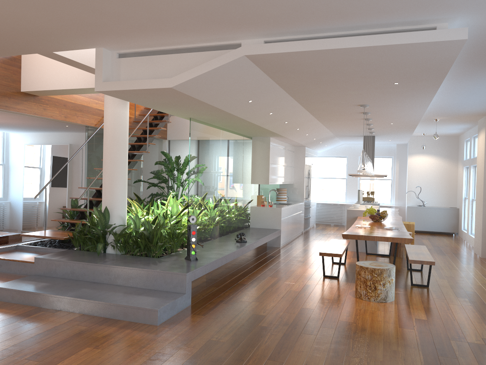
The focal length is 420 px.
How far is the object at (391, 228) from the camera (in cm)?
631.5
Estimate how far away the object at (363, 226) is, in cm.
649.6
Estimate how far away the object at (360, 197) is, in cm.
1021.7
